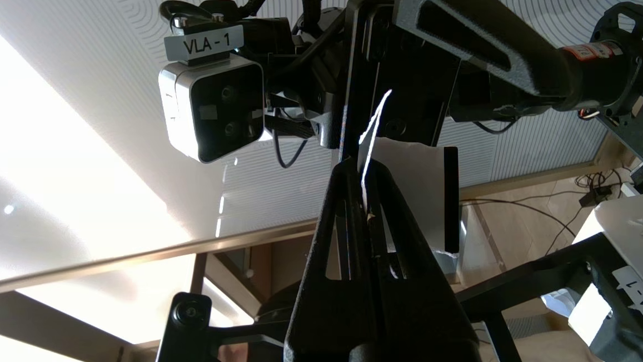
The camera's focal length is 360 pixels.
the camera and pixel <602, 68> more than 60 centimeters apart? no
the camera and pixel <49, 115> more than 60 centimeters apart? yes
the camera and pixel <112, 183> more than 40 centimeters apart? yes
the camera and pixel <496, 94> more than 20 centimeters apart? yes
the camera and pixel <159, 154> more than 60 centimeters apart? yes
the camera and pixel <55, 25> more than 30 centimeters apart? yes
